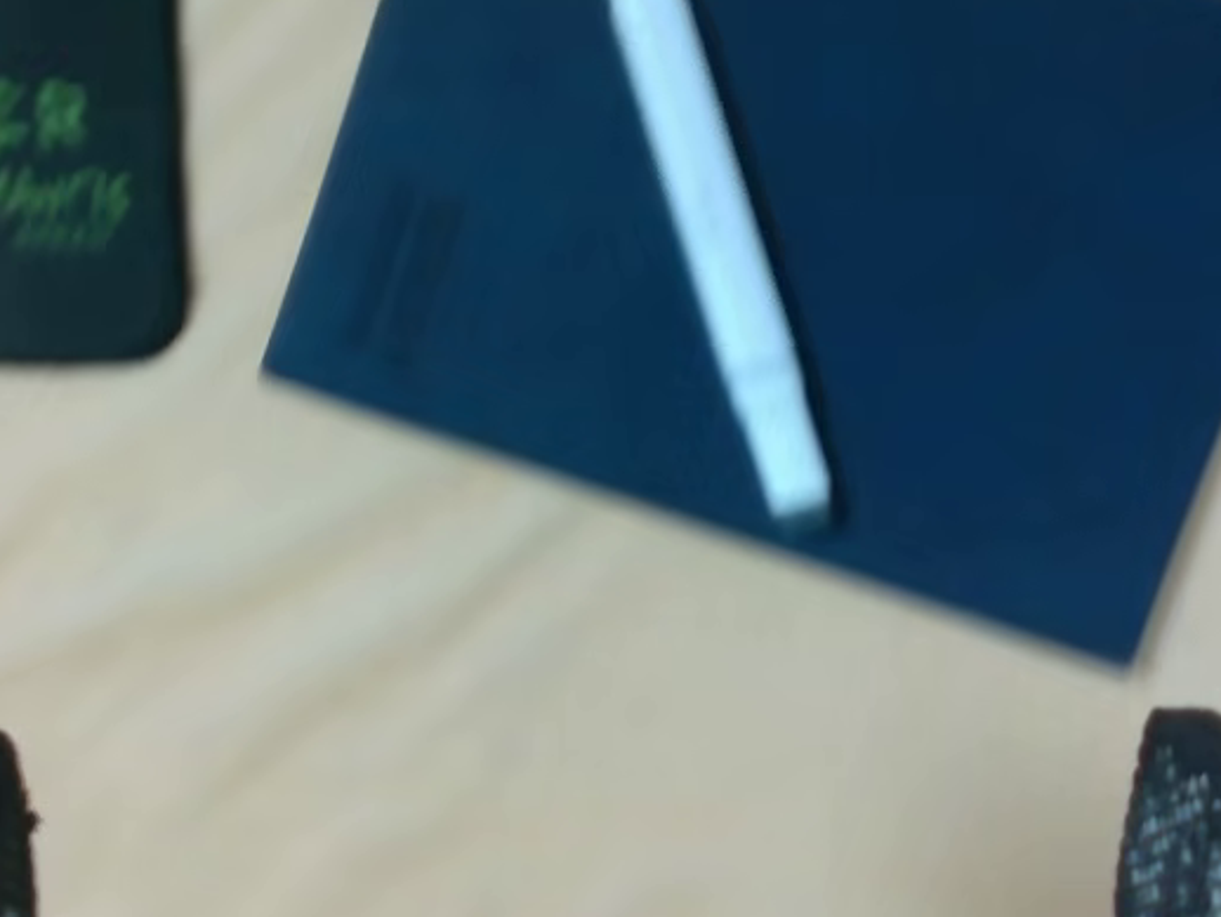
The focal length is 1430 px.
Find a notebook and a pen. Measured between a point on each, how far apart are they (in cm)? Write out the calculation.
Notebook: at (1005, 128), depth ≈ 33.3 cm
Pen: at (670, 76), depth ≈ 32.8 cm
Offset across the image ≈ 7.8 cm
Depth offset = 33.3 - 32.8 = 0.5 cm
Distance = √(offset across the image² + depth offset²) = √(7.8² + 0.5²) = 7.8 cm
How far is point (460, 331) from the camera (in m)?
0.339
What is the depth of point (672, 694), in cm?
35.9
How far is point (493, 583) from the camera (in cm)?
35.9
